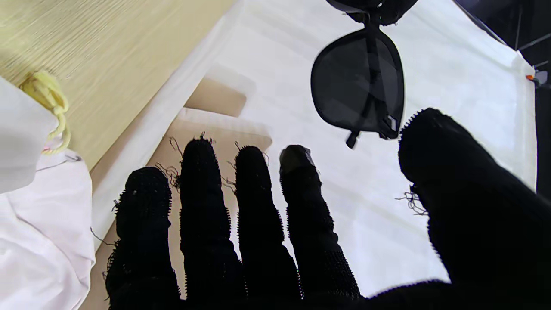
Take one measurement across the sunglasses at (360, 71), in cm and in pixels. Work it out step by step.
Physical size: about 5.5 cm
Edges: (313, 66), (403, 76)
Apparent size = sqrt((403 - 313)^2 + (76 - 66)^2) = 91 px
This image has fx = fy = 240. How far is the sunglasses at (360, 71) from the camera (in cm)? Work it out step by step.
Distance = focal length * physical size / apparent size = 240 * 5.5 / 91 = 14.5 cm
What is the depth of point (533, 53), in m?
2.442
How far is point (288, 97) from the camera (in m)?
0.592
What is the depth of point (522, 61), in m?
0.978
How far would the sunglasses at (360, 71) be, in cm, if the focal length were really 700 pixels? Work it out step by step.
Distance = focal length * physical size / apparent size = 700 * 5.5 / 91 = 42.3 cm
